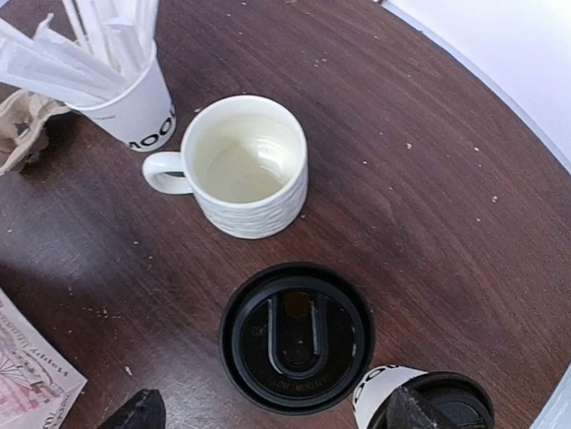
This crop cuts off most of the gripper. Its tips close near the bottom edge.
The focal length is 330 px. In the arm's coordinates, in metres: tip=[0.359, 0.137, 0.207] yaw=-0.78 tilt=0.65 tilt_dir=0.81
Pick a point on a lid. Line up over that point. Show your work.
Lid: at (297, 332)
Going straight down, the gripper lands at: (277, 372)
Gap right in the picture ≈ 0.011 m
Gap up in the picture ≈ 0.022 m
Picture right, in the arm's axes = (cos(yaw), sin(yaw)) = (cos(-0.78), sin(-0.78)) = (0.711, -0.703)
Picture up, in the arm's axes = (-sin(yaw), cos(yaw)) = (0.703, 0.711)
Move = gap right × picture right + gap up × picture up = 0.011 × (0.711, -0.703) + 0.022 × (0.703, 0.711) = (0.023, 0.008) m
Goal = tip + move = (0.359, 0.137) + (0.023, 0.008) = (0.382, 0.145) m
Length of the move = √(0.023² + 0.008²) = 0.024 m
Lined up already (within 0.02 m)? 0.024 ≥ 0.02, so no
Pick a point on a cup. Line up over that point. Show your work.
Cup: at (242, 156)
Going straight down, the gripper lands at: (277, 372)
Gap right in the picture ≈ -0.031 m
Gap up in the picture ≈ 0.176 m
Picture right, in the arm's axes = (cos(yaw), sin(yaw)) = (cos(-0.78), sin(-0.78)) = (0.711, -0.703)
Picture up, in the arm's axes = (-sin(yaw), cos(yaw)) = (0.703, 0.711)
Move = gap right × picture right + gap up × picture up = -0.031 × (0.711, -0.703) + 0.176 × (0.703, 0.711) = (0.102, 0.147) m
Goal = tip + move = (0.359, 0.137) + (0.102, 0.147) = (0.461, 0.284) m
Length of the move = √(0.102² + 0.147²) = 0.179 m
Lined up already (within 0.02 m)? 0.179 ≥ 0.02, so no
